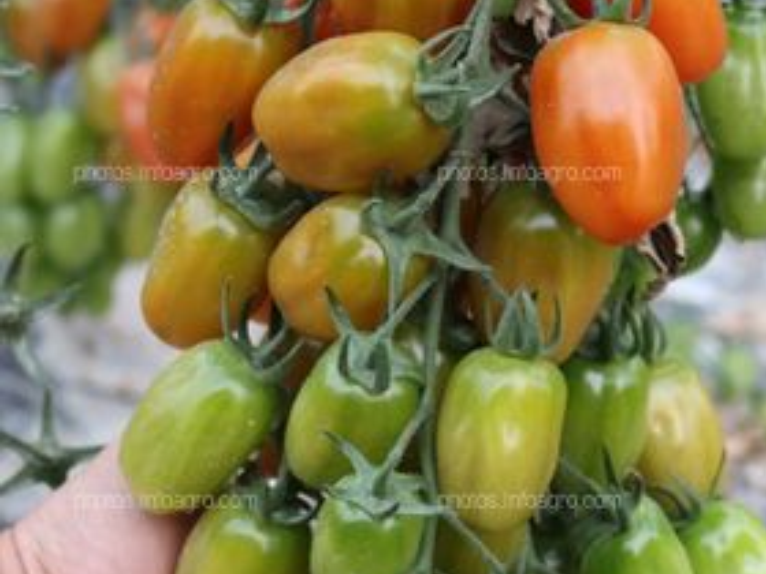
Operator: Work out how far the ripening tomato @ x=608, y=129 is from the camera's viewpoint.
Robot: Roughly 24 inches from the viewpoint.
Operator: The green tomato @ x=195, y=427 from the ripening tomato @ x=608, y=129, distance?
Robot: Around 4 inches.
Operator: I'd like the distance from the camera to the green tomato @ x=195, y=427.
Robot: Close to 26 inches.
